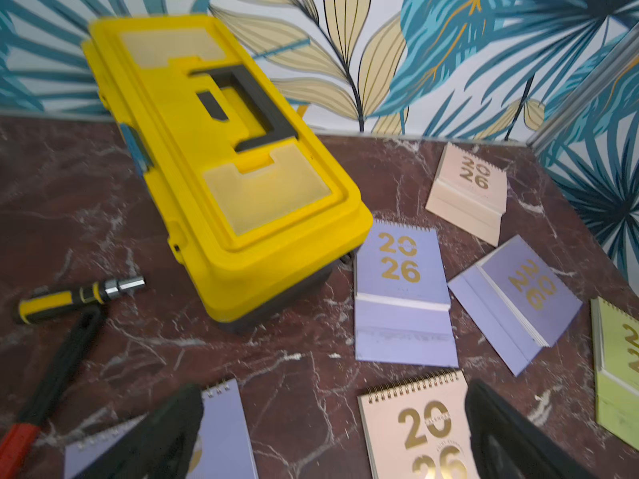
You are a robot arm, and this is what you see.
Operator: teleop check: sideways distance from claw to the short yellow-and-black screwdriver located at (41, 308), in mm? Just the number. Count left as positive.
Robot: 306
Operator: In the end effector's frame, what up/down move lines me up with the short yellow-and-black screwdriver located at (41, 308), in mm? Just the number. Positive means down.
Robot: 101
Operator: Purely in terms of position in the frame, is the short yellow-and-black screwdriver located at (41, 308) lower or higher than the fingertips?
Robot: higher
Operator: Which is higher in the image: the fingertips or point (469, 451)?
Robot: the fingertips
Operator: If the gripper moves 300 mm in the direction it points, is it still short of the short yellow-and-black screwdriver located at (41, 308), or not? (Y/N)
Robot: N
